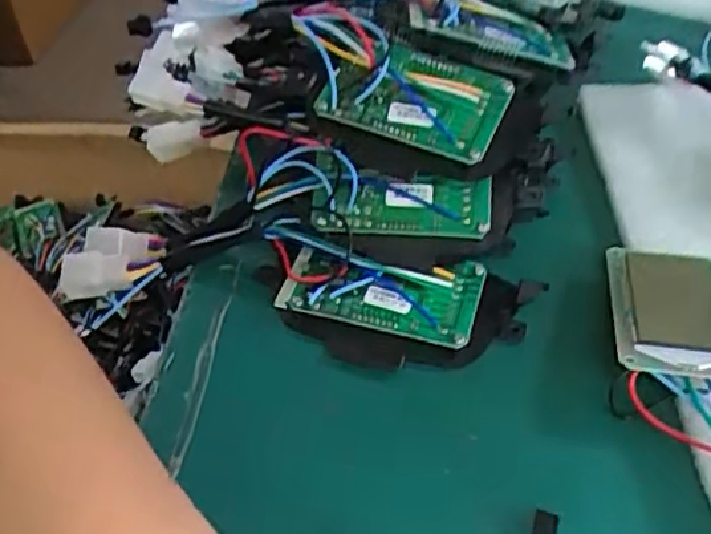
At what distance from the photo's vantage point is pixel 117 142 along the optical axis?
93.1 cm

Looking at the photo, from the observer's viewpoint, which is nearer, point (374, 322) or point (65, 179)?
point (374, 322)

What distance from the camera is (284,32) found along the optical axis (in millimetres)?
423

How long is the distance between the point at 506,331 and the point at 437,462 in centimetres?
6.6

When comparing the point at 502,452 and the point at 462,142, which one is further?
the point at 462,142

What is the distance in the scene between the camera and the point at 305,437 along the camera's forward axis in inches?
12.63

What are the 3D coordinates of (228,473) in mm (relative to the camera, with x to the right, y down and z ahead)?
(-50, 82, 323)

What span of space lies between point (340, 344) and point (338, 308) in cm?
1.5

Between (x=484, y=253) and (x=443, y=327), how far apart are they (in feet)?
0.15

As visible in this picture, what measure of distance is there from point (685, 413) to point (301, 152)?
0.18 m

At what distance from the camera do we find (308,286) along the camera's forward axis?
34.0 centimetres

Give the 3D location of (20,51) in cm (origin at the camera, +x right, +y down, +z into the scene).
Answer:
(-104.3, -67.1, 250.3)

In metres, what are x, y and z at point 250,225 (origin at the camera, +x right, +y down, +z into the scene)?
(-0.047, -0.019, 0.365)

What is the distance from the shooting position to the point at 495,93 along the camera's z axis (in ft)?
1.14

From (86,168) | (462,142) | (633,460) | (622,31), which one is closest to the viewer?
(633,460)

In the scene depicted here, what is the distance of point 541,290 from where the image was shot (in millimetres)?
349

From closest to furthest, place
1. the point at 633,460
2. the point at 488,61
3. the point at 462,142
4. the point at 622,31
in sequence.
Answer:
the point at 633,460 < the point at 462,142 < the point at 488,61 < the point at 622,31

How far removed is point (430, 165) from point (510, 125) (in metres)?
0.04

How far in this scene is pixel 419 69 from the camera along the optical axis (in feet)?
1.20

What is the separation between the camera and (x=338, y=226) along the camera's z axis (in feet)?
1.15

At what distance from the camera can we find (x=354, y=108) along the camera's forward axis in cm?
34.5

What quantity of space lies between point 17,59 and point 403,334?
2.58 meters

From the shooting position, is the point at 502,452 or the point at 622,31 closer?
the point at 502,452
